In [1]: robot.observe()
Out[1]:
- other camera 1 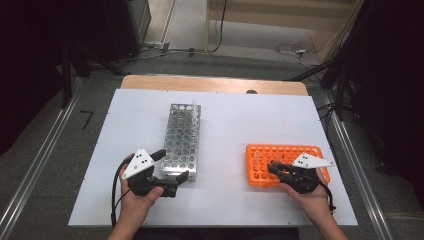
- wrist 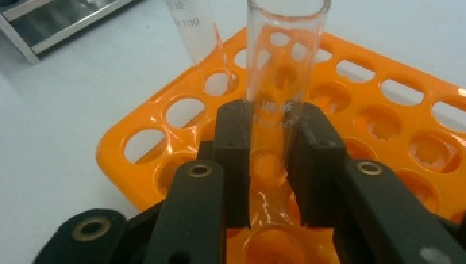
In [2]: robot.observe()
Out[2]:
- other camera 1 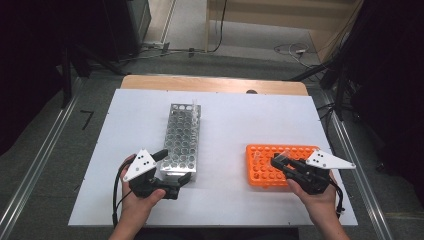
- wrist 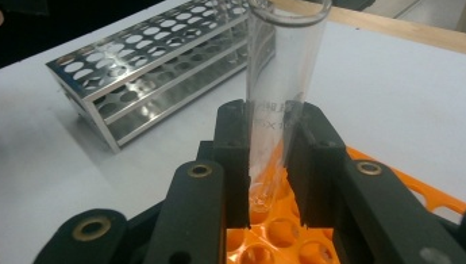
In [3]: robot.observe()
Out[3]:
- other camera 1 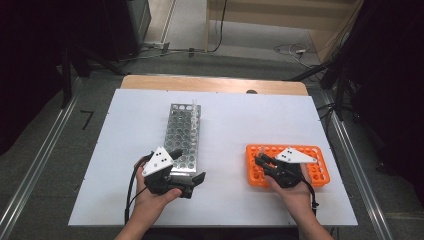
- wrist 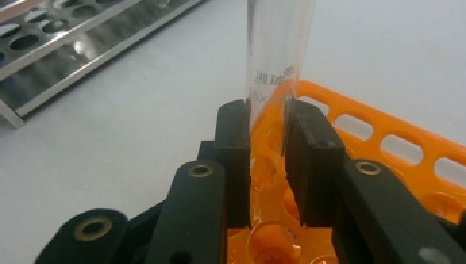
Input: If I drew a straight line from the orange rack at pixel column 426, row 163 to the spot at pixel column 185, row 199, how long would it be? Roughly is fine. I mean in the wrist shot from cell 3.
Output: 11 cm
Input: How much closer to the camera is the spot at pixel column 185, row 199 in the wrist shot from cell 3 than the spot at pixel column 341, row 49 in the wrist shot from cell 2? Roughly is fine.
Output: 33 cm
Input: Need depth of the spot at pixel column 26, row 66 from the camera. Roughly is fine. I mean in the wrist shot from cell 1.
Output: 24 cm
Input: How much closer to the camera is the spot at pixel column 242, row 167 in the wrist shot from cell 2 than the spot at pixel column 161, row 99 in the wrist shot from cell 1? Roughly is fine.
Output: 6 cm
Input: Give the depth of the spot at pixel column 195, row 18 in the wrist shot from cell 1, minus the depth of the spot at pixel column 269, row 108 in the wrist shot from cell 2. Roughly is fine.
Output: 3 cm
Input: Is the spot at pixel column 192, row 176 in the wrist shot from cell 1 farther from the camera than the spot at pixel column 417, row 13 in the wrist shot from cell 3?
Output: No
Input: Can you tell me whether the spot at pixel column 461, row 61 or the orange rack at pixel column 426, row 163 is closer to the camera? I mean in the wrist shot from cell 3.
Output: The orange rack at pixel column 426, row 163
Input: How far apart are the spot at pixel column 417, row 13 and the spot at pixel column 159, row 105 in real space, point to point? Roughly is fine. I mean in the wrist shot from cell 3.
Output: 25 cm
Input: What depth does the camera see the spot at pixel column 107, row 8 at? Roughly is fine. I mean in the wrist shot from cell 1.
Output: 26 cm
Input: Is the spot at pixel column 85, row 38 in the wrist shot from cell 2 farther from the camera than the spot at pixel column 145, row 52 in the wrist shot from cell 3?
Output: Yes
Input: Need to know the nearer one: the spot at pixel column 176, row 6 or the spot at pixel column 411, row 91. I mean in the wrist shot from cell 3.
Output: The spot at pixel column 411, row 91
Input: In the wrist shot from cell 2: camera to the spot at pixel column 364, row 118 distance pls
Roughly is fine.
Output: 29 cm
